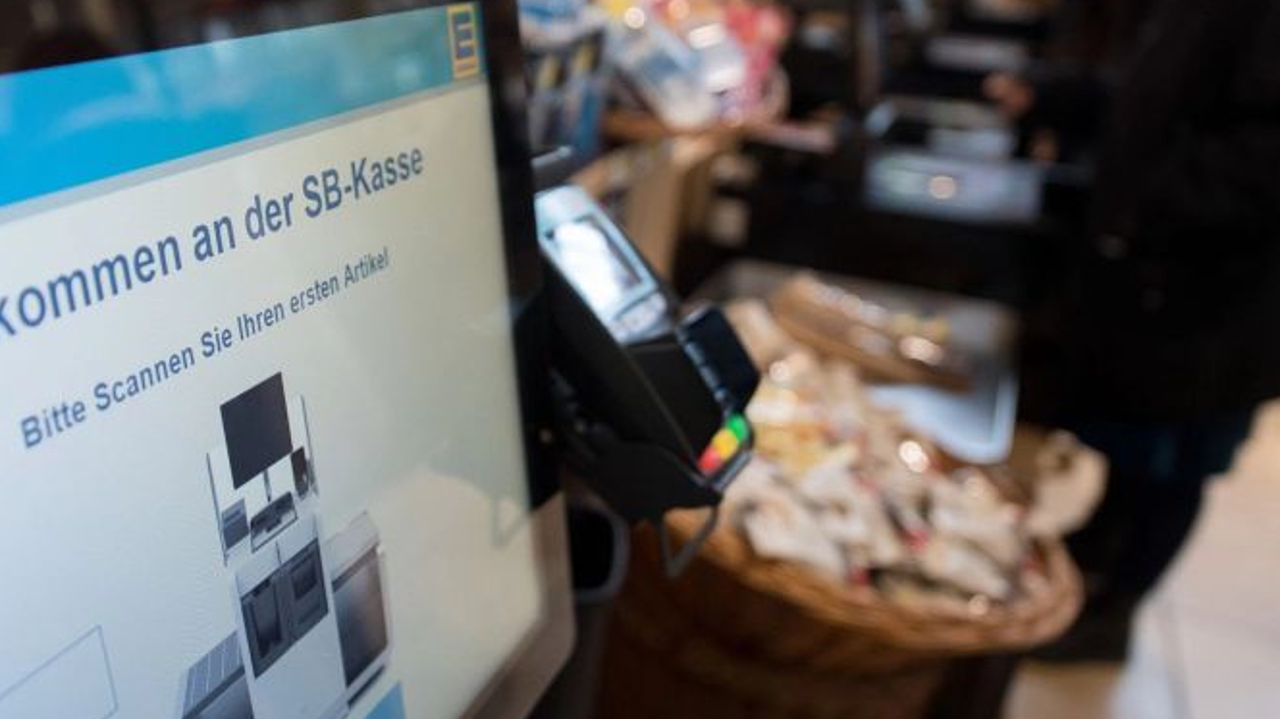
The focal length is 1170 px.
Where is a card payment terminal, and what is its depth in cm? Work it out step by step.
Pixel: (639, 371)
Endpoints: (558, 189), (700, 505)
Span in the image = √((700 - 558)² + (505 - 189)²) = 346 px
Physical span ≈ 17.0 cm
Depth = focal length · physical span / span in the image = 1170 · 17.0 / 346 = 57.5 cm
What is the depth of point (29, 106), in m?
0.35
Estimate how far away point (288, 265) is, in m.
0.42
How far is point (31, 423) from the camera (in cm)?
36.8
